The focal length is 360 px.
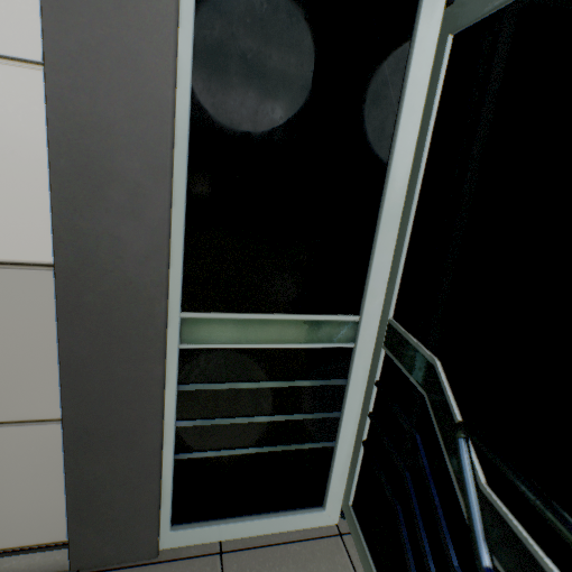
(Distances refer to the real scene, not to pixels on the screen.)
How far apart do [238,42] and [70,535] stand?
1654 millimetres

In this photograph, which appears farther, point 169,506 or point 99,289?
point 169,506

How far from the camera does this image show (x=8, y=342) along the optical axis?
102 cm

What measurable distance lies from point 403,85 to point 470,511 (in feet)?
3.68

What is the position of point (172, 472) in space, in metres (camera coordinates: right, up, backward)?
(-0.41, -0.67, -1.31)

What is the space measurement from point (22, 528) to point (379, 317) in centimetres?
141

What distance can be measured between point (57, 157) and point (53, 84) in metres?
0.17

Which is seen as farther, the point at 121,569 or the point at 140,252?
the point at 121,569

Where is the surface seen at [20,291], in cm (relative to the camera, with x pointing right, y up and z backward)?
(-73, -1, -98)

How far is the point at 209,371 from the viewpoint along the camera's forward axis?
4.08 feet

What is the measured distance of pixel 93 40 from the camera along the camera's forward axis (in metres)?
0.82

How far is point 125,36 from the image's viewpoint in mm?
834

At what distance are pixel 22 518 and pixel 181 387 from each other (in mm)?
673

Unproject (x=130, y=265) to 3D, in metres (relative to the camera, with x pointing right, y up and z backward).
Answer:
(-0.44, 0.06, -1.01)

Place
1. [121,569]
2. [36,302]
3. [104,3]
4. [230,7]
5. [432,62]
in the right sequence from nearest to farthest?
[104,3] → [230,7] → [36,302] → [432,62] → [121,569]

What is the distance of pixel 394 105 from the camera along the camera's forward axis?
3.64 ft

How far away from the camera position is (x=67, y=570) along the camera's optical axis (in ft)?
4.24

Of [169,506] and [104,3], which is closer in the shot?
[104,3]

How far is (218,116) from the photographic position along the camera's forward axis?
39.1 inches

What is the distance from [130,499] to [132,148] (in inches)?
45.5

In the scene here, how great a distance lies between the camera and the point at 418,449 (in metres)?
1.11

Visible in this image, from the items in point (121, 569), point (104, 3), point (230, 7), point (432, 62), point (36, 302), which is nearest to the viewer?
point (104, 3)

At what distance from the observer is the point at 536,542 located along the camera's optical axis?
73 centimetres
